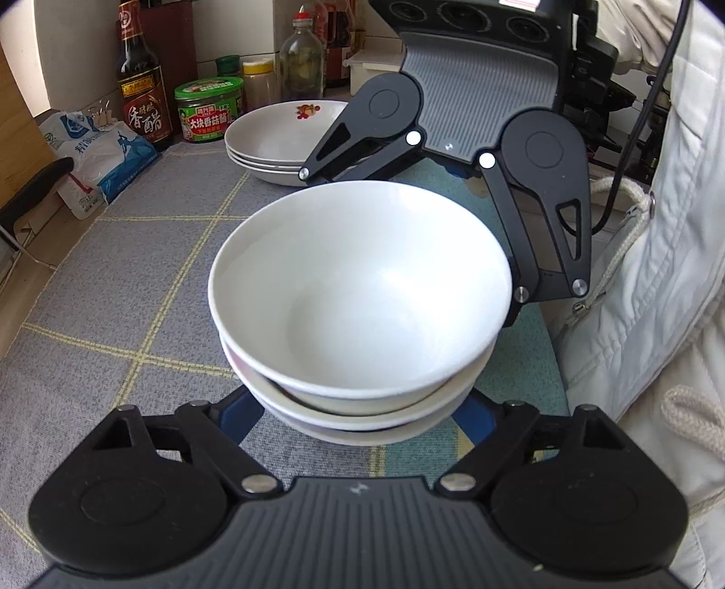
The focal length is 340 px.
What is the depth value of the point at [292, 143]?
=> 376 mm
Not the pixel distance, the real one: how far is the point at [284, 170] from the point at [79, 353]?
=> 228 mm
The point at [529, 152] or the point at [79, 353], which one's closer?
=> the point at [529, 152]
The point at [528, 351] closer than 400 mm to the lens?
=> yes
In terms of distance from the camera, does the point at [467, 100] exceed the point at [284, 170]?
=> no
